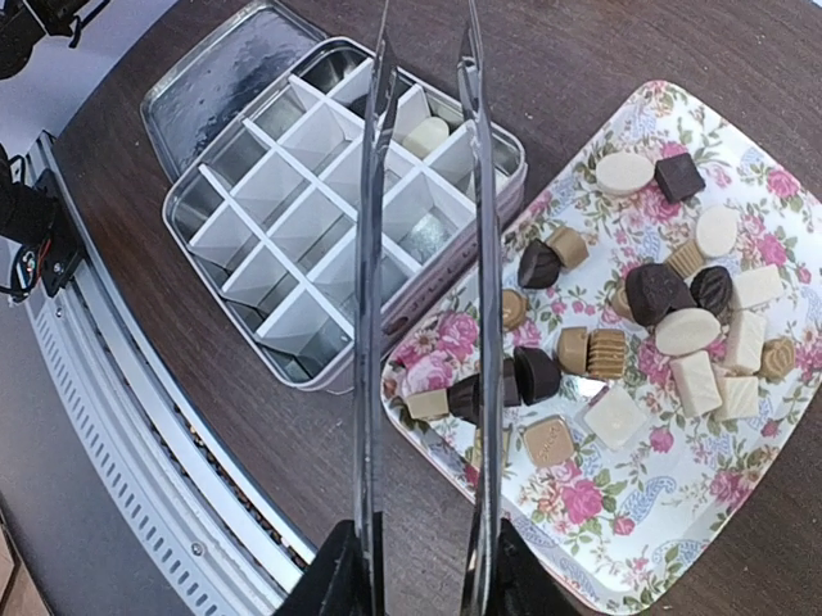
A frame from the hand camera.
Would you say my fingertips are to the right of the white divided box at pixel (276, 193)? yes
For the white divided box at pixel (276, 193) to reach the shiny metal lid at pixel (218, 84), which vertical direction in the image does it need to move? up
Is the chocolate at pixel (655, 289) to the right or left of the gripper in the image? right
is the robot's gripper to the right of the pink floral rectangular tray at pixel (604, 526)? no
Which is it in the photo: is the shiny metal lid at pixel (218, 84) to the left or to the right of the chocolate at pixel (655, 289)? left
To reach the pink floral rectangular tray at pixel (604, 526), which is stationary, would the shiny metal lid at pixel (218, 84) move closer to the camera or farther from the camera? closer
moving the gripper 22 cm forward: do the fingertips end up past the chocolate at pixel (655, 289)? yes
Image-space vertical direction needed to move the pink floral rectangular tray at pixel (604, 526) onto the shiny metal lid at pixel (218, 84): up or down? up
